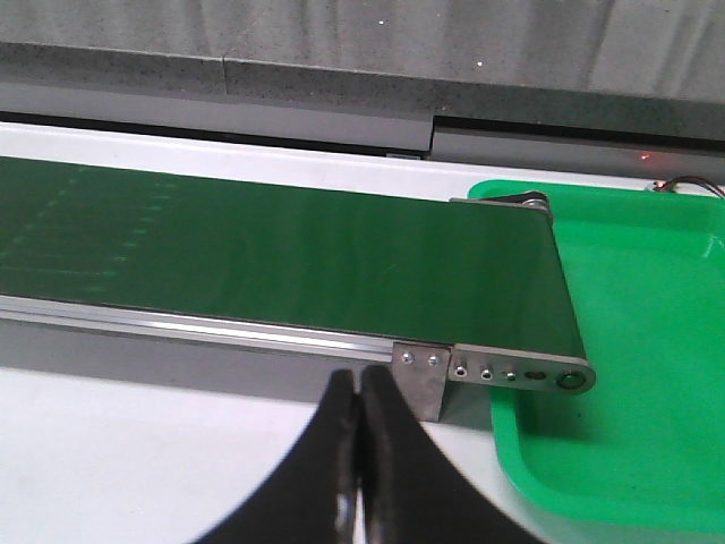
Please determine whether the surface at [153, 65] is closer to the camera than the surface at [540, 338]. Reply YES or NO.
NO.

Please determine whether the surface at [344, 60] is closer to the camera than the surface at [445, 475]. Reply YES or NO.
NO.

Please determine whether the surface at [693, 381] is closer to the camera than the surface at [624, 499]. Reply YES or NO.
NO.

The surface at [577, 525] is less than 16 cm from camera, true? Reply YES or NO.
NO.

